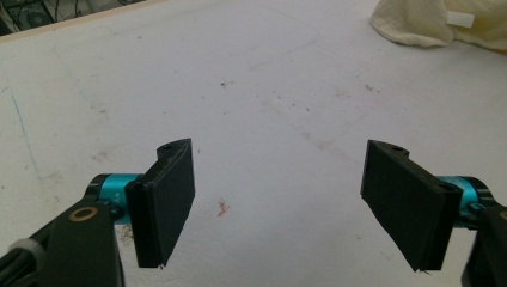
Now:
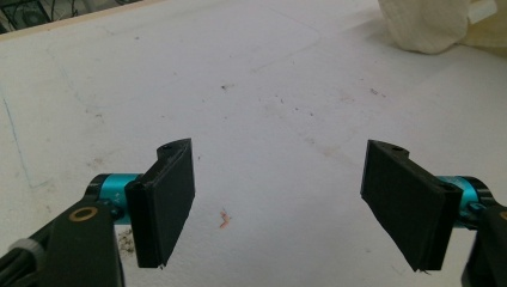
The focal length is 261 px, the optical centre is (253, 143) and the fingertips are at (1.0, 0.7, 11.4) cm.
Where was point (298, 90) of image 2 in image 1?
[295, 86]
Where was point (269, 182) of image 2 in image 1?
[266, 174]
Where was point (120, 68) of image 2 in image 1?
[123, 67]
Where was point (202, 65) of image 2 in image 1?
[202, 63]
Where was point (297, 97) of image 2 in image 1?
[293, 93]
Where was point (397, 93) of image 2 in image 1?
[392, 89]
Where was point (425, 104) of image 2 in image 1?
[419, 100]
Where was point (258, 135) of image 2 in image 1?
[256, 130]
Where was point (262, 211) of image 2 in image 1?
[259, 200]
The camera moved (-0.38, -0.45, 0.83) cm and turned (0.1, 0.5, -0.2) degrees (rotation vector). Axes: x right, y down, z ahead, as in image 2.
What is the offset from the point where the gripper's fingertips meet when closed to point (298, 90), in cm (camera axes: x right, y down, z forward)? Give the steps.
Match in image 1: (295, 86)
Lens distortion: small
Corrected for the turn = (295, 86) rotated by (-0.1, -0.5, 0.2) degrees = (293, 87)
Parallax in x = 293 - 298 = -5 px, too small to triangulate
Depth ≈ 25.5 cm
Right of the camera = (x - centre x) · depth / focal length = (298 - 253) · 25.5 / 261 = 4.4 cm
Down from the camera = (y - centre y) · depth / focal length = (90 - 143) · 25.5 / 261 = -5.2 cm
Offset = (right, down, depth) - fingertips = (4.4, -5.2, 25.5) - (1.0, 0.7, 11.4) = (3.4, -5.9, 14.1) cm
If I closed now, would that point be between the fingertips? no
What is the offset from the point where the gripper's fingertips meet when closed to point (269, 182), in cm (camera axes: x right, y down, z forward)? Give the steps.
Match in image 1: (266, 174)
Lens distortion: small
Corrected for the turn = (266, 174) rotated by (-0.1, -0.5, 0.2) degrees = (264, 174)
Parallax in y = 174 - 182 = -8 px, too small to triangulate
Depth ≈ 18.4 cm
Right of the camera = (x - centre x) · depth / focal length = (269 - 253) · 18.4 / 261 = 1.1 cm
Down from the camera = (y - centre y) · depth / focal length = (182 - 143) · 18.4 / 261 = 2.7 cm
Offset = (right, down, depth) - fingertips = (1.1, 2.7, 18.4) - (1.0, 0.7, 11.4) = (0.1, 2.0, 7.0) cm
If I closed now, would that point be between the fingertips? no
